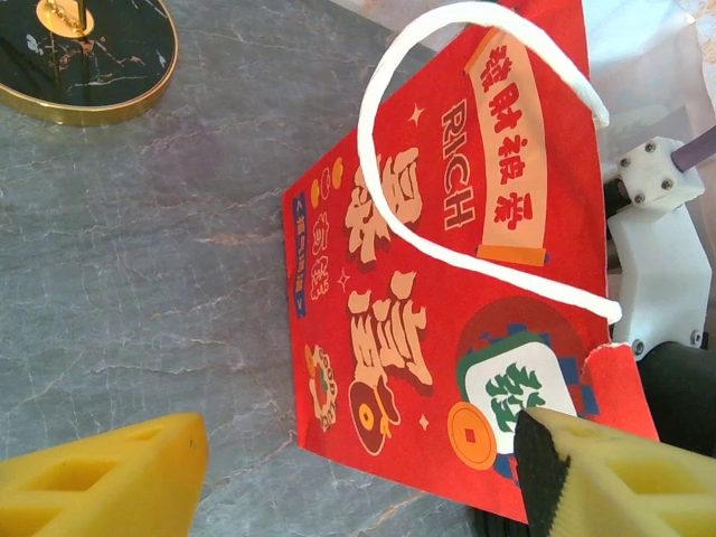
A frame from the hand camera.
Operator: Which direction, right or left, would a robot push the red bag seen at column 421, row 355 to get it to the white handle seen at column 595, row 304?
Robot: right
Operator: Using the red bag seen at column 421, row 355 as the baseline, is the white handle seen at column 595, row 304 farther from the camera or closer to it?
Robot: closer
